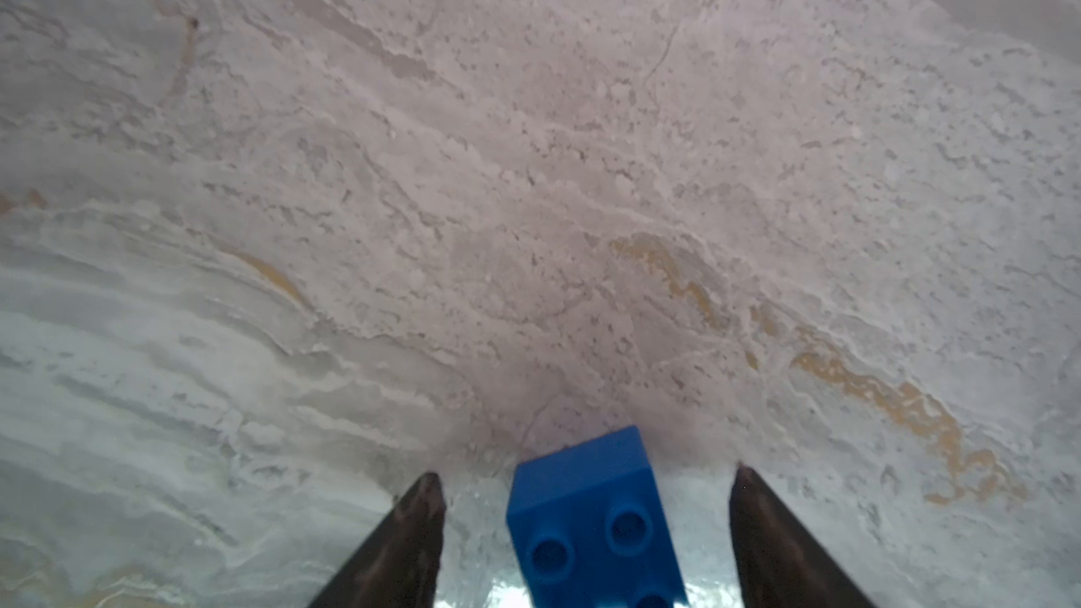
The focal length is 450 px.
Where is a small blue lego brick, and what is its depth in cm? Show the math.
Position in the image: (587, 514)
Opposite edges: (520, 565), (666, 523)
Size in pixels = sqrt((666 - 520)^2 + (565 - 523)^2) = 152 px
Actual size ≈ 2.9 cm
Distance from the camera = focal length * actual size / size in pixels = 450 * 2.9 / 152 = 8.6 cm
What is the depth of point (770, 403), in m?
0.113
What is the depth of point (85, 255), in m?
0.105
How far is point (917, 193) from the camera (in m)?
0.115
